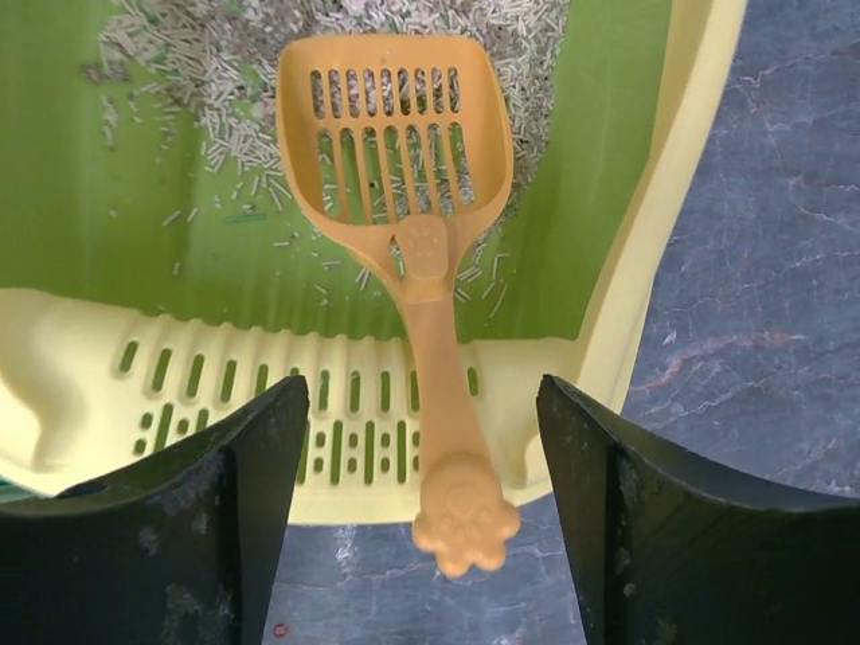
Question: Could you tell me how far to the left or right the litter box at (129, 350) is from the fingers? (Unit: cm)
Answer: 11 centimeters to the left.

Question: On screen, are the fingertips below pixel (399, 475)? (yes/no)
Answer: No.

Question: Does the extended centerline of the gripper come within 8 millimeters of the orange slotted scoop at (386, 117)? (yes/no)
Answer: No

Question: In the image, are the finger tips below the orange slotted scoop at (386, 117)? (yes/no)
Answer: Yes.

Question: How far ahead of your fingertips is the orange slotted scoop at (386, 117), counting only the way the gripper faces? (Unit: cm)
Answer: About 16 centimeters.

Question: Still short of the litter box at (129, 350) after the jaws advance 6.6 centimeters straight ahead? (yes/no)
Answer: No

